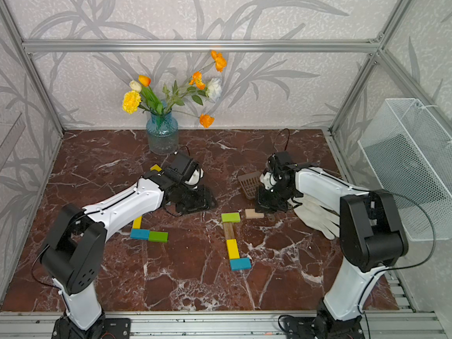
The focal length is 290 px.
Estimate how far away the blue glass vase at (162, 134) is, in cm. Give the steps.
True span ~ 11.7 cm
Endpoints: (147, 134), (178, 134)
Span in pixels = 178 - 147 = 31 px
Distance from the camera = focal length * true span / span in pixels = 290 * 11.7 / 31 = 109.5 cm
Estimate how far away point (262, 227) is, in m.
0.951
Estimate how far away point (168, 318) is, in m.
0.786
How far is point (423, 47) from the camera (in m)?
0.820
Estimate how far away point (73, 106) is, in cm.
117.9
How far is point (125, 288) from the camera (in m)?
0.830
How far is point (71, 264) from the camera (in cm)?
46.7
